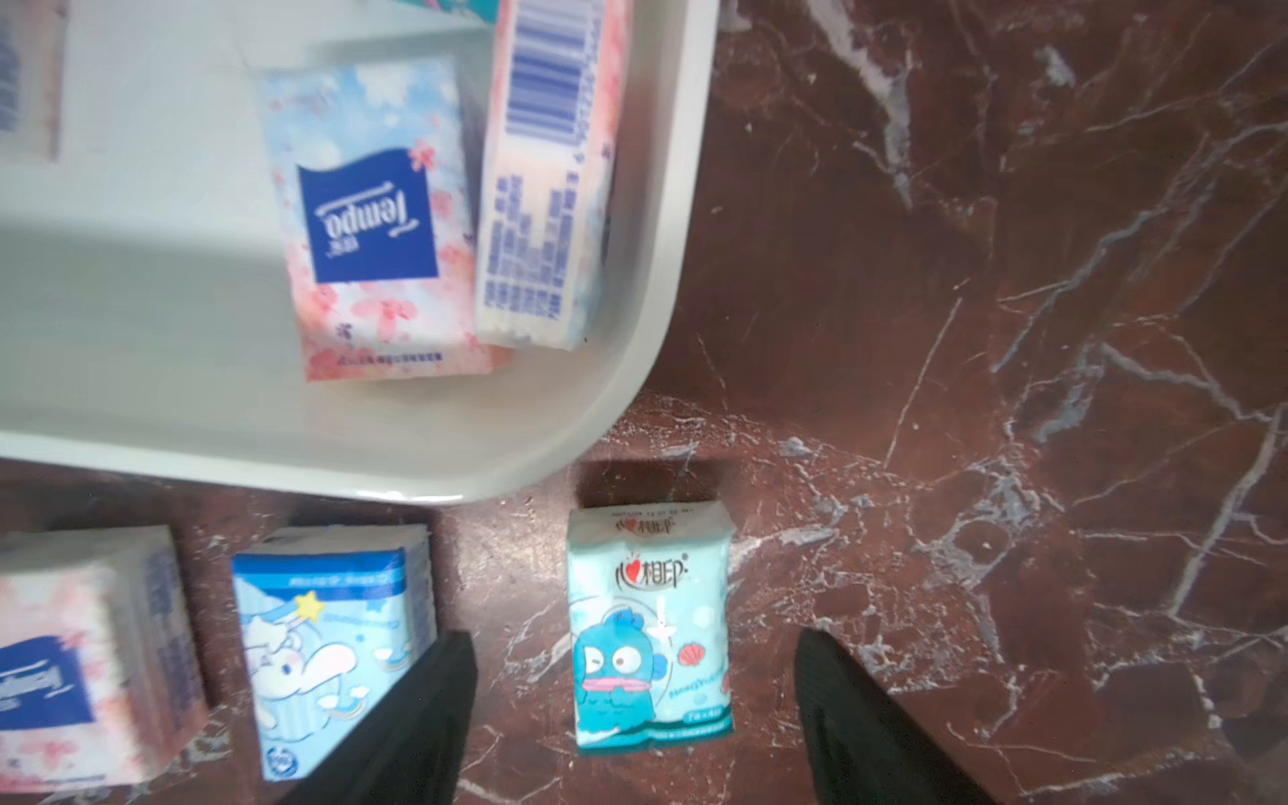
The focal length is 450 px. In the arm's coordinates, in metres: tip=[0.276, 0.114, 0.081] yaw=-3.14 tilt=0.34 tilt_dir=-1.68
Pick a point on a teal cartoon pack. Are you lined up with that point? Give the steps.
Teal cartoon pack: at (648, 626)
Going straight down, the gripper lands at: (630, 558)
Error right in the picture ≈ 0.005 m
Error up in the picture ≈ -0.022 m
Picture right, in the arm's axes = (cos(yaw), sin(yaw)) = (cos(-3.14), sin(-3.14)) = (-1.000, -0.002)
Picture up, in the arm's axes = (-sin(yaw), cos(yaw)) = (0.002, -1.000)
Move = error right × picture right + error up × picture up = 0.005 × (-1.000, -0.002) + (-0.022) × (0.002, -1.000) = (-0.005, 0.022) m
New position = tip + move = (0.276, 0.114) + (-0.005, 0.022) = (0.271, 0.136) m
Length of the move = √((-0.005)² + 0.022²) = 0.023 m
Lined up (within 0.02 m)? 0.023 ≥ 0.02, so no
